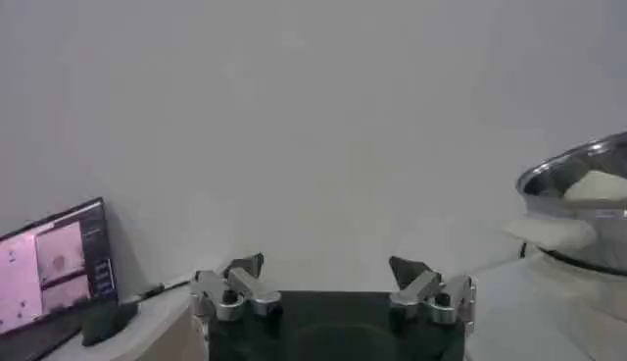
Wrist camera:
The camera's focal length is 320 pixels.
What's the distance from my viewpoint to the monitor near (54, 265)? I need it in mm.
753 mm
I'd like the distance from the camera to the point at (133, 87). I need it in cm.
73.9 cm
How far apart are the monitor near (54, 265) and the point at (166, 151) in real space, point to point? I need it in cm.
37.8 cm
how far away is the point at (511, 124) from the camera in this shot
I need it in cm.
64.1 cm
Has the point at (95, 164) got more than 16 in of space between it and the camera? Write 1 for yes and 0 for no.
1
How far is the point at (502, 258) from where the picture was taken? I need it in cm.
67.2 cm
